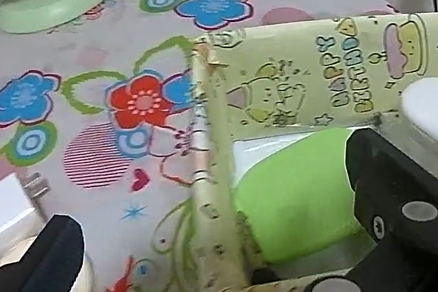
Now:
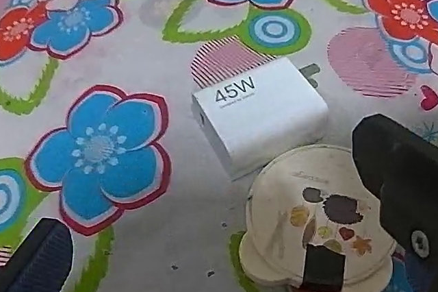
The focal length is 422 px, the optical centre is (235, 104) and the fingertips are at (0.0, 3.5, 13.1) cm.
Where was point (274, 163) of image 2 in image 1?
[7, 254]
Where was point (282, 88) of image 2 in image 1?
[6, 200]
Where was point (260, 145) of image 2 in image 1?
out of view
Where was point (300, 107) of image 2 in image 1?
[16, 214]
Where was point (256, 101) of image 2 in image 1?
out of view
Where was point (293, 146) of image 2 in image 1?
[20, 240]
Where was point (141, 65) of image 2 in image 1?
out of view
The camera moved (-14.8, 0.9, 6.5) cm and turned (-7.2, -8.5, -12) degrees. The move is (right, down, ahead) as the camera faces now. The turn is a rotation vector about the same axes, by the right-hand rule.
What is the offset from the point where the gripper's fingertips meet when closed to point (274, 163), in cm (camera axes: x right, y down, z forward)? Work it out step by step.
In image 1: (7, 254)
Lens distortion: too large to triangulate
Depth: about 20.4 cm
Right of the camera = (x - centre x) * depth / focal length = (274 - 235) * 20.4 / 422 = 1.9 cm
Down from the camera = (y - centre y) * depth / focal length = (163 - 104) * 20.4 / 422 = 2.9 cm
Offset = (right, down, depth) - fingertips = (1.9, 2.9, 20.4) - (0.0, 3.5, 13.1) = (1.9, -0.6, 7.3) cm
Is that point where the fingertips would close? no
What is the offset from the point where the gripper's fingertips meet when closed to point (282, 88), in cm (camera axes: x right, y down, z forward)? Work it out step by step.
In image 1: (6, 200)
Lens distortion: too large to triangulate
Depth: about 21.2 cm
Right of the camera = (x - centre x) * depth / focal length = (282 - 235) * 21.2 / 422 = 2.4 cm
Down from the camera = (y - centre y) * depth / focal length = (88 - 104) * 21.2 / 422 = -0.8 cm
Offset = (right, down, depth) - fingertips = (2.4, -0.8, 21.2) - (0.0, 3.5, 13.1) = (2.4, -4.3, 8.1) cm
Is that point where the fingertips would close? no
